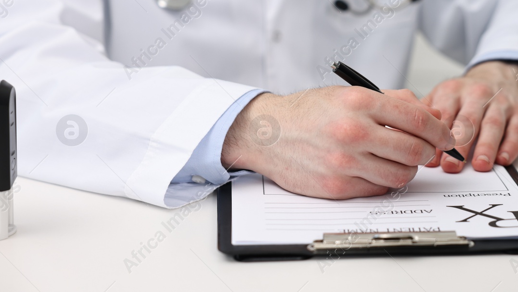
Distance between the shirt cuff near [213, 149] and the black pen near [368, 84] please
Report lengths in cm. Answer: distance from the shirt cuff near [213, 149] to the black pen near [368, 84] is roughly 12.2 cm
Depth estimate for the shirt cuff near [213, 149], please. Report lengths in cm. Answer: The depth of the shirt cuff near [213, 149] is 73.9 cm.
I need to know: is the clipboard over 29 cm from the camera? Write 1 for yes and 0 for no. Answer: 1
Please report the distance between the lens and the prescription form. Report lengths in cm. Answer: Looking through the camera, the prescription form is about 69.8 cm away.
What's the front-to-back distance from pixel [369, 100] to pixel [365, 23], relative to the camera? Report lengths in cm. Answer: Subtracting the depth of pixel [369, 100] from that of pixel [365, 23] gives 39.8 cm.
From where this photo was taken, how far away is the black pen? Report lengths in cm. Answer: In this image, the depth of the black pen is roughly 77.1 cm.
What depth does the camera see pixel [232, 148] at? Report lengths in cm. Answer: The distance between the lens and pixel [232, 148] is 74.6 cm.
